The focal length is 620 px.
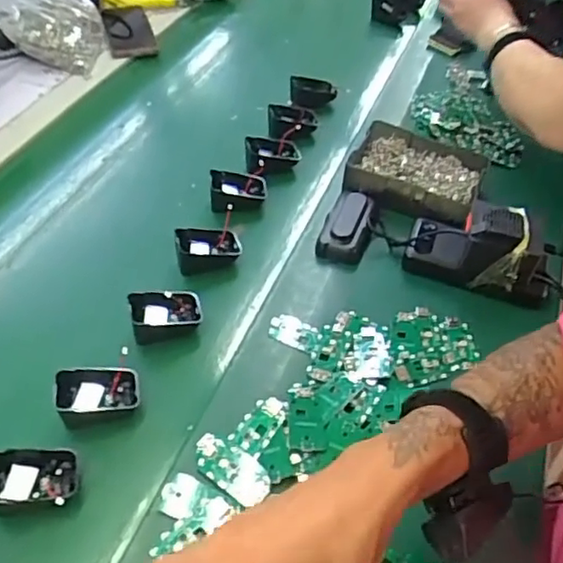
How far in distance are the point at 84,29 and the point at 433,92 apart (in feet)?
1.82

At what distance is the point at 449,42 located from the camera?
3.628ft

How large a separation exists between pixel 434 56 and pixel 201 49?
406 millimetres

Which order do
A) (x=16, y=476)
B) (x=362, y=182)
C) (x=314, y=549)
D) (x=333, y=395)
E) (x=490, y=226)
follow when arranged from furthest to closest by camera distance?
(x=362, y=182), (x=490, y=226), (x=333, y=395), (x=16, y=476), (x=314, y=549)

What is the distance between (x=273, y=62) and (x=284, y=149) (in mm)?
458

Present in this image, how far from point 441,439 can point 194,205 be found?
0.49m

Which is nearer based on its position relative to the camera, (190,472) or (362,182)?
(190,472)

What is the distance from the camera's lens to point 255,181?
30.25 inches

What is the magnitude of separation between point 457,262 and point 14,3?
0.77 metres

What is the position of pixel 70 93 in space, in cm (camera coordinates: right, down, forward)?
(-31.8, -28.4, 95.3)

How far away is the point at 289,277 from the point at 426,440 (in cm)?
34.1

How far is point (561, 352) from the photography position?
1.384 ft

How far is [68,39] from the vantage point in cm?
96.4

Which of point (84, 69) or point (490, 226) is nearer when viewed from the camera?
point (490, 226)

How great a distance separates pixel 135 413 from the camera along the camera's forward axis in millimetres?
550

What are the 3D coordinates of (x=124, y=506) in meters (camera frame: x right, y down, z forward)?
(-0.127, 0.182, 0.506)

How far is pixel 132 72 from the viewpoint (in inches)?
39.58

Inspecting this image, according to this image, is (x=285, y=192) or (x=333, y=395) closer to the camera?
(x=333, y=395)

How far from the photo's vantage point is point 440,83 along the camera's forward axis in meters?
0.99

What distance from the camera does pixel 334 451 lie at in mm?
518

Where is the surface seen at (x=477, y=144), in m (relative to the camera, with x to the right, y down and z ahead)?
(0.277, -0.194, 0.871)

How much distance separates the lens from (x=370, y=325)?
62.3 cm

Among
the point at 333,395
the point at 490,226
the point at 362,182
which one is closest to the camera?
the point at 333,395
